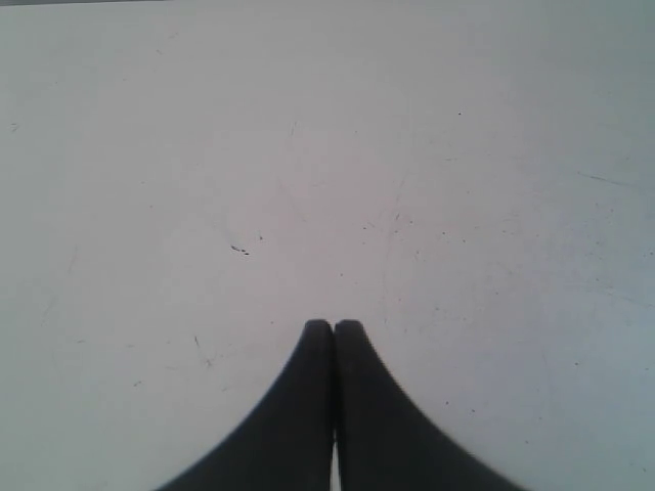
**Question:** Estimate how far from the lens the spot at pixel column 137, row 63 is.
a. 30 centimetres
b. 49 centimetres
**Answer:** b

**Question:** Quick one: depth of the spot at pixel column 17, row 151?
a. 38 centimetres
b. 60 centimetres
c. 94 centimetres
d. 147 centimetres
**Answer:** a

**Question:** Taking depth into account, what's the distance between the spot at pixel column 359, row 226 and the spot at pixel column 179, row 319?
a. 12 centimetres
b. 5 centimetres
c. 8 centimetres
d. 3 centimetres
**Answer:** a

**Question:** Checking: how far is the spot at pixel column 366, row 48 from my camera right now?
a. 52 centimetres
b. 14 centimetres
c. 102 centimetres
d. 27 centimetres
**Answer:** a

